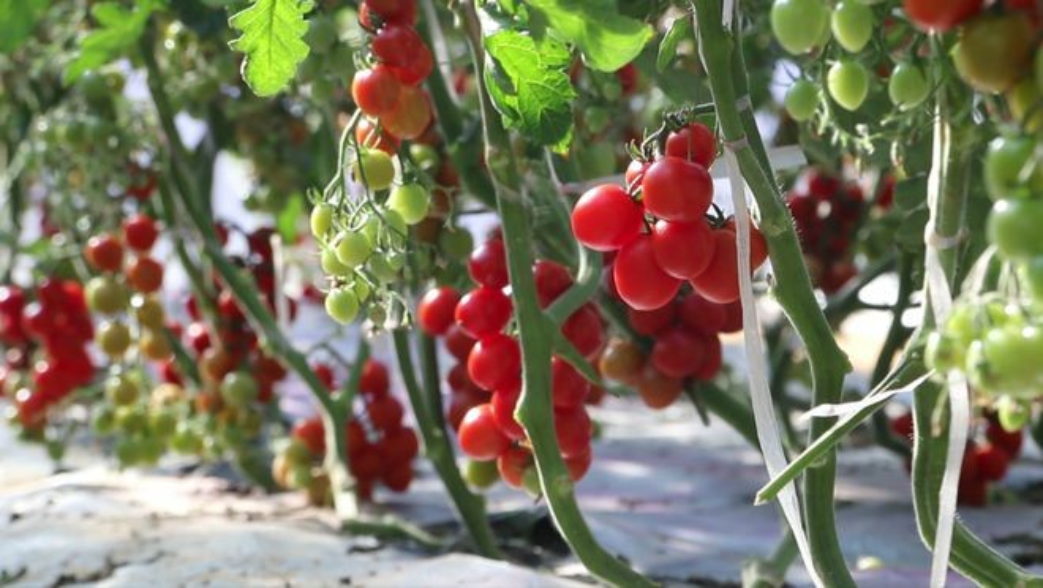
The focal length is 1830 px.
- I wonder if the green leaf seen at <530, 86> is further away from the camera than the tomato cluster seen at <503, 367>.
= No.
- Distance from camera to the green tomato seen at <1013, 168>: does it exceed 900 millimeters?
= No.
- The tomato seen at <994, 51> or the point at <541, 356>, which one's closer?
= tomato seen at <994, 51>
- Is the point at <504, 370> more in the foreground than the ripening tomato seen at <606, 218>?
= No.
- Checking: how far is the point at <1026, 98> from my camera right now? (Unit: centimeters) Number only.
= 57.6
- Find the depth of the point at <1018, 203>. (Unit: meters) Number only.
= 0.554
